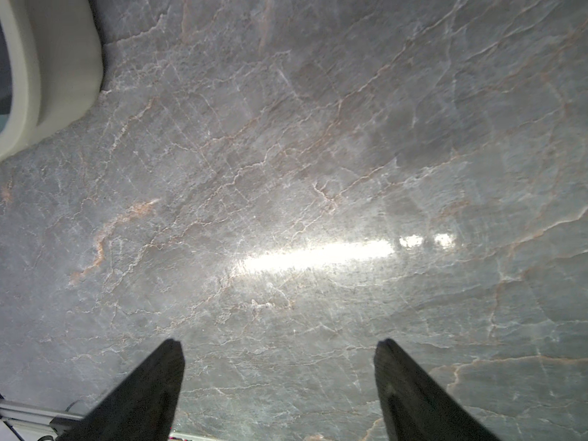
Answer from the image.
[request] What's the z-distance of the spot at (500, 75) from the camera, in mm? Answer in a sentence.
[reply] The spot at (500, 75) sits 124 millimetres from the camera.
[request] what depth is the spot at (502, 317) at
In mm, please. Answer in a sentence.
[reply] From the viewpoint of this photo, the spot at (502, 317) is 172 millimetres away.
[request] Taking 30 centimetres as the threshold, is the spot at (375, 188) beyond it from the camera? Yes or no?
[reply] No
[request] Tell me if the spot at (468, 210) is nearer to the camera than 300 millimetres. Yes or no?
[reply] Yes
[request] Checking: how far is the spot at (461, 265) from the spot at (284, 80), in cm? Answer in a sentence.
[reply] The segment joining the spot at (461, 265) and the spot at (284, 80) has a length of 15.0 centimetres.
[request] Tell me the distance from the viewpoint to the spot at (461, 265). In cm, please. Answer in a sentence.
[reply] In camera coordinates, the spot at (461, 265) has a depth of 16.4 centimetres.
